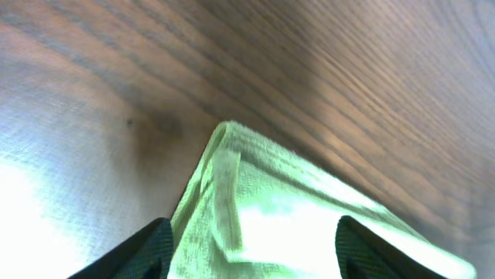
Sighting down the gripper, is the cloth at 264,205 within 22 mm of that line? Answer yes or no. no
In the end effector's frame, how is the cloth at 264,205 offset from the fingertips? right 10 mm / down 33 mm / forward 51 mm
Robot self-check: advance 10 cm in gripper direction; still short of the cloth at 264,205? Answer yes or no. no
